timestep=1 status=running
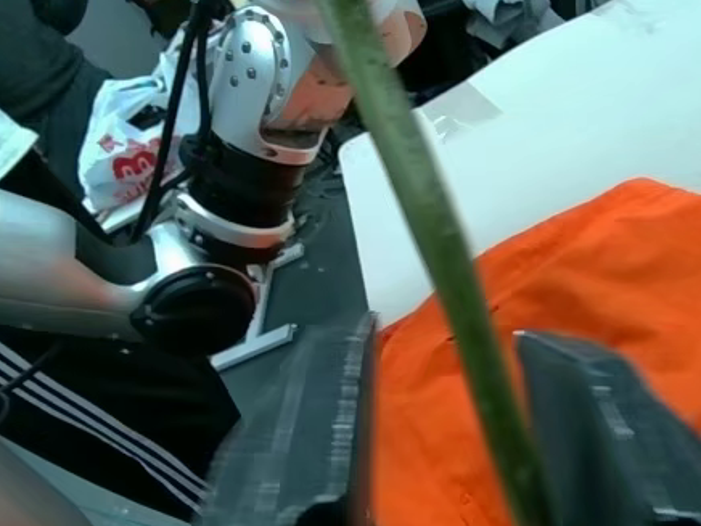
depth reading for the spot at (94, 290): 34 cm
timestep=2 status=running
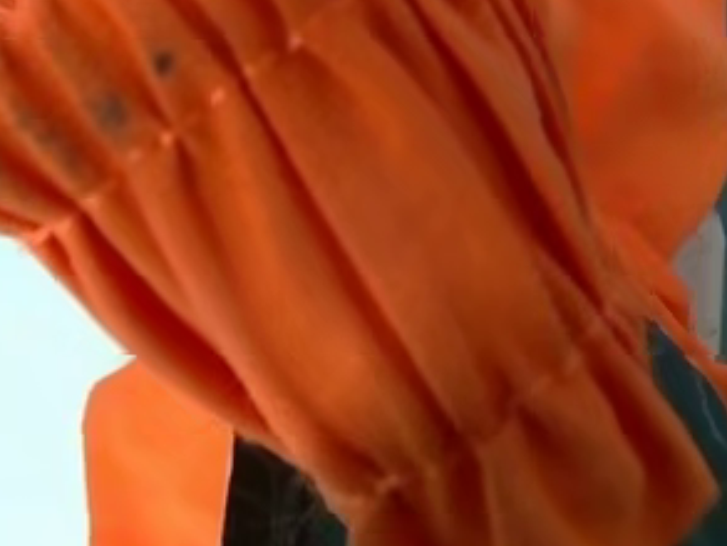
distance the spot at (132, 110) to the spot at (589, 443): 4 cm
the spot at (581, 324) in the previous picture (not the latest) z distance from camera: 32 cm
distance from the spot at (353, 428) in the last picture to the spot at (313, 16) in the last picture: 3 cm
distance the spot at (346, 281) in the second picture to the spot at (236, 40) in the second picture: 2 cm
